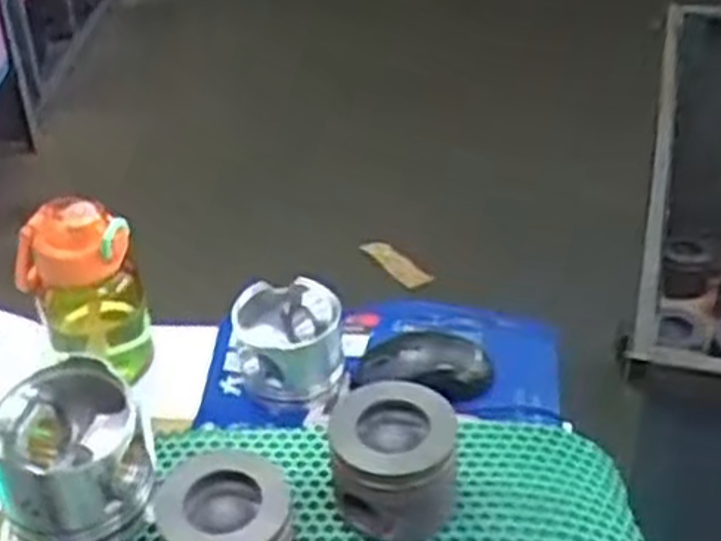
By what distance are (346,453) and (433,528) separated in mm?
89

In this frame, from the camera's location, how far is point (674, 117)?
1.536 m

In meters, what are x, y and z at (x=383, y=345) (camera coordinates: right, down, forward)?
(0.020, 0.067, 0.926)

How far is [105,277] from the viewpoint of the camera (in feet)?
2.728

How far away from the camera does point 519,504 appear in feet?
2.522

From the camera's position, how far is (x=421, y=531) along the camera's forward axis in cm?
72.8

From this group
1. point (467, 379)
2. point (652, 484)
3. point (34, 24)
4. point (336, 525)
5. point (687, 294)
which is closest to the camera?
point (336, 525)

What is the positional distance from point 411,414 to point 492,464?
97 mm

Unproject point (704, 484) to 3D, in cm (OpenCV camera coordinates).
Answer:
(34.7, 21.6, 106.6)

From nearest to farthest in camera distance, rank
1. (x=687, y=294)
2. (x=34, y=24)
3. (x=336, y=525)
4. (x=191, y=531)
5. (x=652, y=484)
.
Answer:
(x=191, y=531), (x=336, y=525), (x=652, y=484), (x=687, y=294), (x=34, y=24)

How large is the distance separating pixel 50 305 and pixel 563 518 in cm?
45.8

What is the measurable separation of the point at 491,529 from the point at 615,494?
130 mm

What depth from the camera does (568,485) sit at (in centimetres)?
80.0

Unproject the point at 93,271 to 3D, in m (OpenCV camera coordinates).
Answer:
(-0.217, 0.001, 0.825)

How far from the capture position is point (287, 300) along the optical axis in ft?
2.916

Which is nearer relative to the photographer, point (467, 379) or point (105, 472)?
point (105, 472)

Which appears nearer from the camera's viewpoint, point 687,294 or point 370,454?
point 370,454

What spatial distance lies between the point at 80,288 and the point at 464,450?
0.344 m

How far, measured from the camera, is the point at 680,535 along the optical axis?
1115 mm

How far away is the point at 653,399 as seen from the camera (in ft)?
3.505

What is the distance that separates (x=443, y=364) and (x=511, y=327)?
117 millimetres

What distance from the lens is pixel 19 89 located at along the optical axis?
7.968 ft
